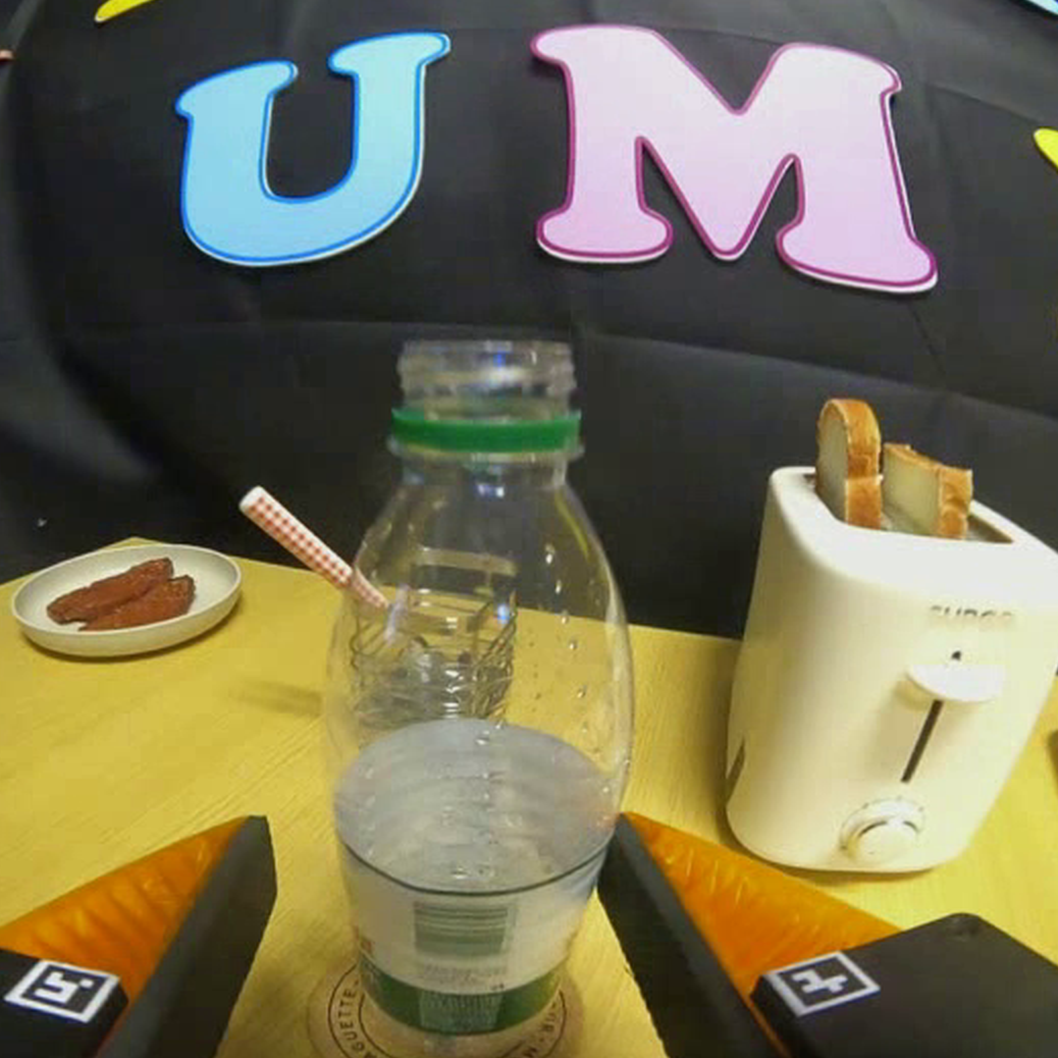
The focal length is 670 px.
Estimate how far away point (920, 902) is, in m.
0.191
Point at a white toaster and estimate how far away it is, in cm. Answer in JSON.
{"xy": [908, 628], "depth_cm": 17.3}
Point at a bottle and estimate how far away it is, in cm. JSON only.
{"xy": [482, 663], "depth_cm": 9.4}
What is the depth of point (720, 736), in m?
0.334
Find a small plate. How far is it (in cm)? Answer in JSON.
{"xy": [192, 561], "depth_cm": 58.2}
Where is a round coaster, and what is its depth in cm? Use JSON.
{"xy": [365, 1046], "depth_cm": 14.8}
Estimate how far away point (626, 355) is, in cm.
50.6
